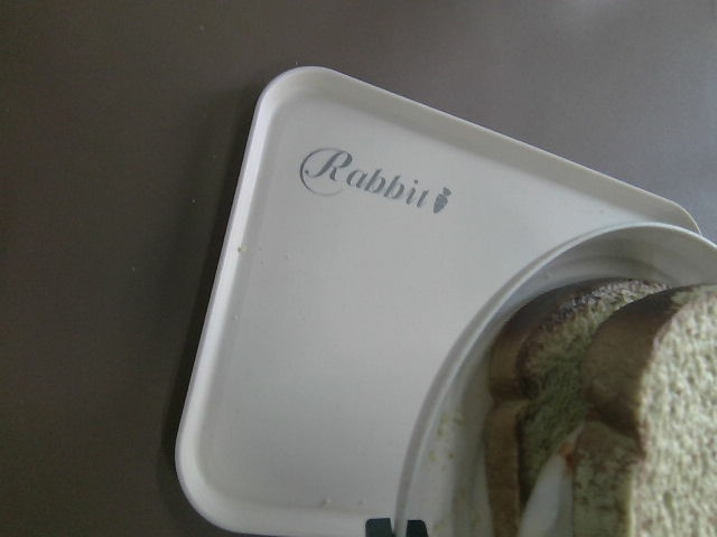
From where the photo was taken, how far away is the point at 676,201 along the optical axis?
0.357m

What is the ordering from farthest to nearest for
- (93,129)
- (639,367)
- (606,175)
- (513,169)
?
(606,175), (513,169), (93,129), (639,367)

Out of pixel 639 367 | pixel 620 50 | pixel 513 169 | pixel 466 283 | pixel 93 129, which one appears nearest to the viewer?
pixel 639 367

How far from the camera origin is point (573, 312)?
163 millimetres

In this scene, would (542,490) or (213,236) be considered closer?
(542,490)

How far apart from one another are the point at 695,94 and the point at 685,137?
0.130ft

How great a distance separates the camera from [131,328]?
0.226m

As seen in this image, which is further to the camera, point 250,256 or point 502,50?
point 502,50

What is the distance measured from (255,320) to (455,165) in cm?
14.2

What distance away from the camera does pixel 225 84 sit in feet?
0.851

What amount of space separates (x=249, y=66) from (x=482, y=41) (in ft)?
0.485

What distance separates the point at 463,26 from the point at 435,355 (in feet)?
0.658

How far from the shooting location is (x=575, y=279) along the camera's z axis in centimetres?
18.2

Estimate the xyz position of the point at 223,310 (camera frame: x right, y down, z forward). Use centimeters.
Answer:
(-6.1, 1.8, 23.6)

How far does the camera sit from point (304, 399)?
245 millimetres

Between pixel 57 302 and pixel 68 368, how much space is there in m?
0.028

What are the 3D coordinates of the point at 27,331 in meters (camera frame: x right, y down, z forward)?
(-0.136, 0.025, 0.213)

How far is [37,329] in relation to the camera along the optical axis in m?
0.214

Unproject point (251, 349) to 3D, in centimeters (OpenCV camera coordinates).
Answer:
(-5.0, 3.6, 24.1)

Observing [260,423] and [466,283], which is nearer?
[260,423]

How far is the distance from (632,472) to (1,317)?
229 mm

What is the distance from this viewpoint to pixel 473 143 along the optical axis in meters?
0.302

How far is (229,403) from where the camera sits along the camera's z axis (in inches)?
9.19
